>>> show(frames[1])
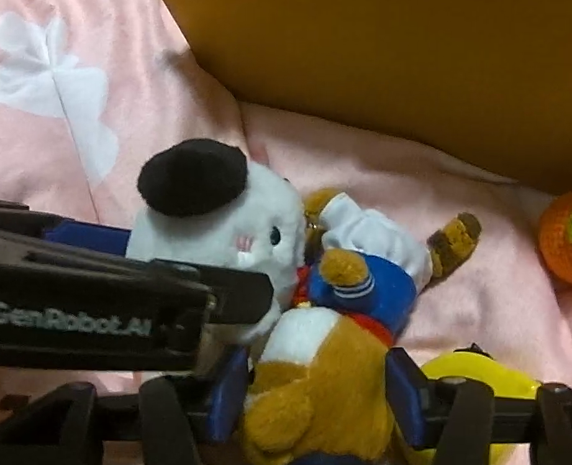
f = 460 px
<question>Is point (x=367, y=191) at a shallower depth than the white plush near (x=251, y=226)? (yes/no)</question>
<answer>no</answer>
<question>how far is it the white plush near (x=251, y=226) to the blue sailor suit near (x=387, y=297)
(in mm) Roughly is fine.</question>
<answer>56 mm</answer>
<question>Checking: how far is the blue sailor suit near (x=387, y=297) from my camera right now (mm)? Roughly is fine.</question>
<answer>167 mm</answer>
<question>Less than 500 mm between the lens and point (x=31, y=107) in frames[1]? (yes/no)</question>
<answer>yes</answer>
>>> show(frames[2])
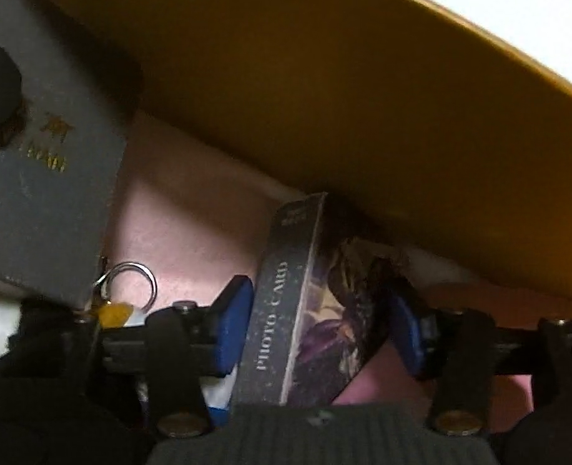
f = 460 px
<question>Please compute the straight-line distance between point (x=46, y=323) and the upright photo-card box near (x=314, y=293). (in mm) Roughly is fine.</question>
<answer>73 mm</answer>
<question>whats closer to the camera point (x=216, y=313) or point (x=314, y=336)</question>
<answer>point (x=216, y=313)</answer>
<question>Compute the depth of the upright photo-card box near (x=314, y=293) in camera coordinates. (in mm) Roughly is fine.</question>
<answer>133 mm</answer>
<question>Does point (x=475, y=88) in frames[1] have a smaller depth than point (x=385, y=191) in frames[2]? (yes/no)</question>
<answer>no</answer>
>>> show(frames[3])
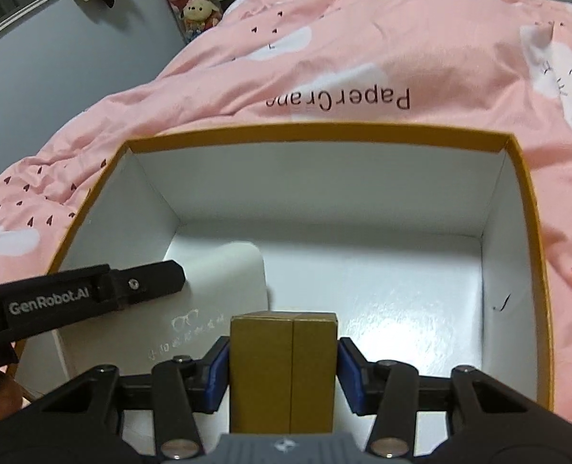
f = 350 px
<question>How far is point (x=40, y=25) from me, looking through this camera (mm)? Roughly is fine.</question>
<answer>1001 mm</answer>
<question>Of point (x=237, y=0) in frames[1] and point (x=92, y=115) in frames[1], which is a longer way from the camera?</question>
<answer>point (x=92, y=115) in frames[1]</answer>
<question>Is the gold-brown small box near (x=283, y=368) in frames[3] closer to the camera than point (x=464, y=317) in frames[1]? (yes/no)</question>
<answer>yes</answer>
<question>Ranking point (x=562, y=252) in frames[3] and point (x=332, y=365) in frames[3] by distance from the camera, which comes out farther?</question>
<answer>point (x=562, y=252) in frames[3]</answer>
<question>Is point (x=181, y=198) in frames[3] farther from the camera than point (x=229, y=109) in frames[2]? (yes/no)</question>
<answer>yes</answer>
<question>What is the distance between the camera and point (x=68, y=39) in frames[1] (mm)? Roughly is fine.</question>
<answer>267 mm</answer>
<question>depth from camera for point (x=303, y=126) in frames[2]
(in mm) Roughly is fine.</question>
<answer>114 mm</answer>
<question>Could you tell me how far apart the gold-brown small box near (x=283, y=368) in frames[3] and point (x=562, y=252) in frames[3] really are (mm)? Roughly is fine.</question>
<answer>246 mm</answer>
